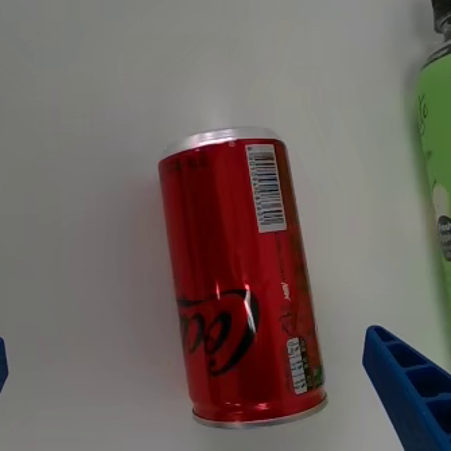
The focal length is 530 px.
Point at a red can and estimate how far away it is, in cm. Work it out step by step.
Location: (248, 329)
Opposite edges: (219, 131), (262, 423)
Span in pixels = √((262 − 219)² + (423 − 131)²) = 295 px
Real span ≈ 10.2 cm
Depth = focal length × real span ÷ span in pixels = 530 × 10.2 ÷ 295 = 18.3 cm
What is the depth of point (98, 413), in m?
0.211
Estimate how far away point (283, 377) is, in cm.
18.0
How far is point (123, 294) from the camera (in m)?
0.222
